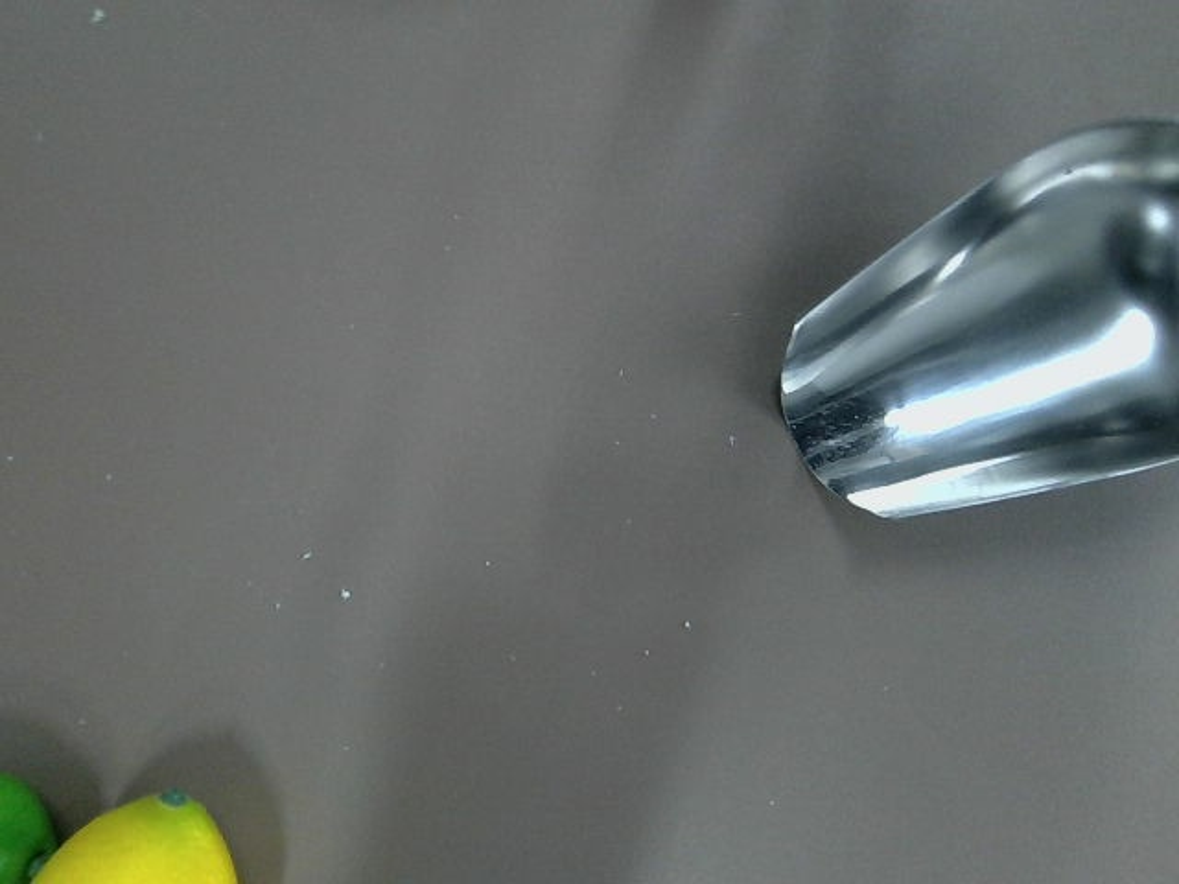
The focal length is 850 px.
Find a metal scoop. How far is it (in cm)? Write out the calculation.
Position in the image: (997, 363)
Endpoints: (966, 196), (1025, 492)
Apparent size = √((1025 − 966)² + (492 − 196)²) = 302 px
Real size ≈ 9.4 cm
Distance from the camera = focal length × real size ÷ apparent size = 850 × 9.4 ÷ 302 = 26.5 cm
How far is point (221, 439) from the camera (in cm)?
31.0
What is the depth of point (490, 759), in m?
0.287
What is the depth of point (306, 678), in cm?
29.8
